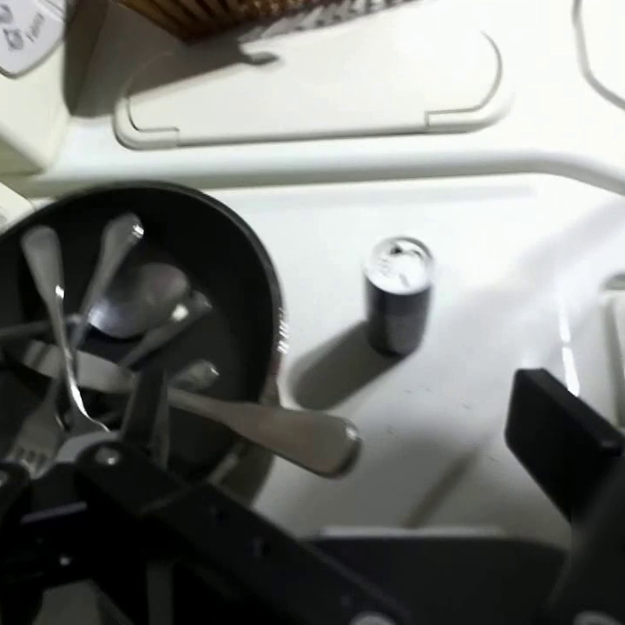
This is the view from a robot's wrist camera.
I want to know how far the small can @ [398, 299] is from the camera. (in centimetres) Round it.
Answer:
Approx. 35 cm
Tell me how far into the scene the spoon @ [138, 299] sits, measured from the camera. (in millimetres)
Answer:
Approx. 344 mm
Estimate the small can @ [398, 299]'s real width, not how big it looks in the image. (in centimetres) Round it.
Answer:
Approx. 3 cm
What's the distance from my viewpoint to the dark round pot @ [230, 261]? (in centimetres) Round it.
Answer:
Approx. 33 cm
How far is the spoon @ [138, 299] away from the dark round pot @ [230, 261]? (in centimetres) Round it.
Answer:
Approx. 6 cm
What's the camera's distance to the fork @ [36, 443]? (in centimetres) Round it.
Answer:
Approx. 33 cm
